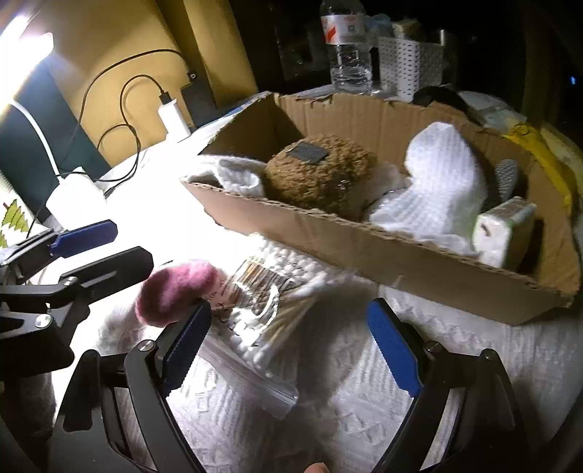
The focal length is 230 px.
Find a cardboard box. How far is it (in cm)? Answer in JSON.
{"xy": [428, 271], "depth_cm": 8.9}
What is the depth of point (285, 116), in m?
0.198
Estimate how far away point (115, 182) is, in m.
0.291
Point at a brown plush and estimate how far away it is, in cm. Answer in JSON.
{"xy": [332, 184], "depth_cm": 12.0}
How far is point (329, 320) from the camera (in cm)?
12.9
